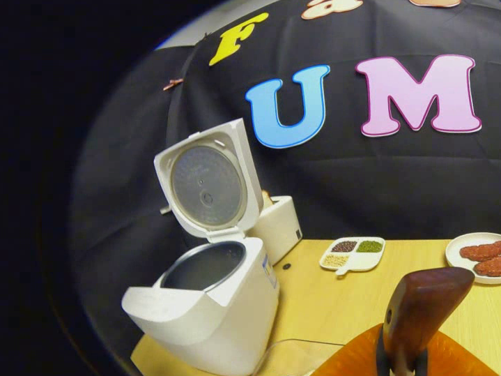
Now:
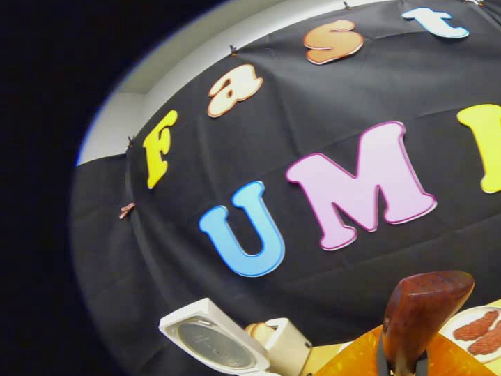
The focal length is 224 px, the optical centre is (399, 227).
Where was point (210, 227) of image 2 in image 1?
[257, 96]
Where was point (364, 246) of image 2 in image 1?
[401, 143]
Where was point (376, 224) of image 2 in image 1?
[421, 126]
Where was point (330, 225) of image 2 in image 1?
[378, 114]
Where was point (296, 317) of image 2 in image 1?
[298, 199]
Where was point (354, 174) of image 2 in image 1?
[418, 81]
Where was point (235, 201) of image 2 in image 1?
[296, 77]
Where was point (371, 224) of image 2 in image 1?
[416, 124]
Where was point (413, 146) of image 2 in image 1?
[477, 79]
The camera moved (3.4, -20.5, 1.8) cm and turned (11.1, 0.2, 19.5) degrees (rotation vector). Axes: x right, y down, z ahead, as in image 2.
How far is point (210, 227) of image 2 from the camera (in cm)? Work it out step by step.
In image 1: (257, 96)
Lens distortion: too large to triangulate
Depth by eye: about 58.0 cm
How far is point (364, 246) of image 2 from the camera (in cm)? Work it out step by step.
In image 1: (401, 143)
Lens distortion: too large to triangulate
Depth by eye: about 65.1 cm
